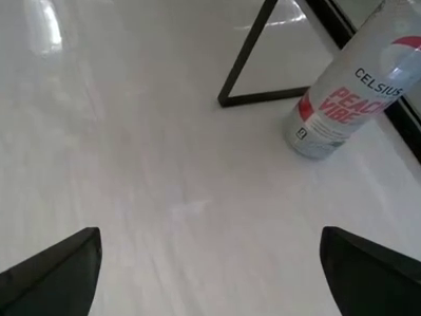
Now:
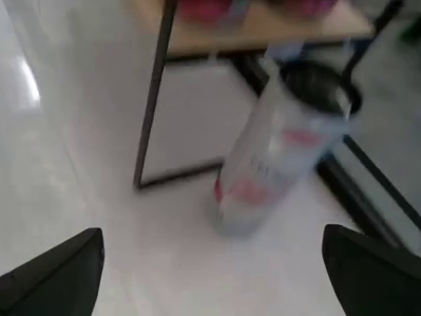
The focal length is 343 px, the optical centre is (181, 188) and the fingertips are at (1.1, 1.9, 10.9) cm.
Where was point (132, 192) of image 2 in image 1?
[211, 109]
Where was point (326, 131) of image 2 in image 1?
out of view
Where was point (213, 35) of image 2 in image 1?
out of view
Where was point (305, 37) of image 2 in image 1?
out of view
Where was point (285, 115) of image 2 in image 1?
[409, 21]
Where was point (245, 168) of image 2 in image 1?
[345, 81]
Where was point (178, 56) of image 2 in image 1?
out of view
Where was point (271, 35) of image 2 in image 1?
out of view
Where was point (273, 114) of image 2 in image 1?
[395, 20]
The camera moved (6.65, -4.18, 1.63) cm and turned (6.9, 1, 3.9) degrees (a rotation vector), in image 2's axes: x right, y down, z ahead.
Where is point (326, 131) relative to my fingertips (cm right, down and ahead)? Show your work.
In image 1: out of view, so can't triangulate
Estimated depth ≈ 19.6 cm
Right of the camera = (x − centre x) × depth / focal length = (326 − 181) × 19.6 / 343 = 8.3 cm
Down from the camera = (y − centre y) × depth / focal length = (131 − 188) × 19.6 / 343 = -3.3 cm
From the fingertips = (right, down, depth) − fingertips = (8.3, -3.3, 19.6) − (1.1, 1.9, 10.9) = (7.2, -5.2, 8.7) cm
Would closing now pinch that exact spot? no
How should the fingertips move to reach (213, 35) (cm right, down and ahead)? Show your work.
In image 1: out of view, so can't triangulate
Estimated depth ≈ 22.0 cm
Right of the camera = (x − centre x) × depth / focal length = (213 − 181) × 22.0 / 343 = 2.1 cm
Down from the camera = (y − centre y) × depth / focal length = (35 − 188) × 22.0 / 343 = -9.8 cm
From the fingertips = (right, down, depth) − fingertips = (2.1, -9.8, 22.0) − (1.1, 1.9, 10.9) = (1.0, -11.7, 11.1) cm
Would closing now pinch that exact spot? no
